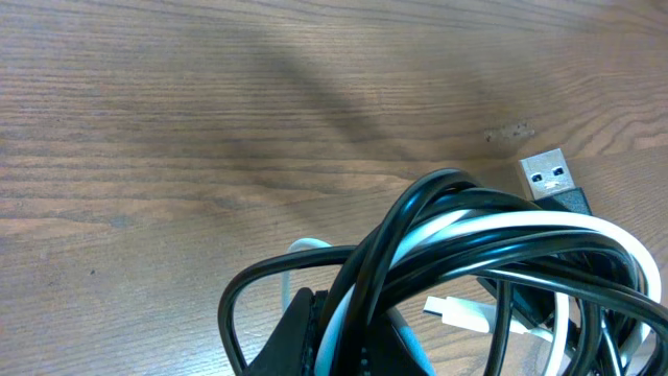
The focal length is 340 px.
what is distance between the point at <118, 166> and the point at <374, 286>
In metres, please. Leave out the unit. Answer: 0.275
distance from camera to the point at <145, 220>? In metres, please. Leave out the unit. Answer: 0.269
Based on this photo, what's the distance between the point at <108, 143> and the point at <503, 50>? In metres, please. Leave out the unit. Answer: 0.469
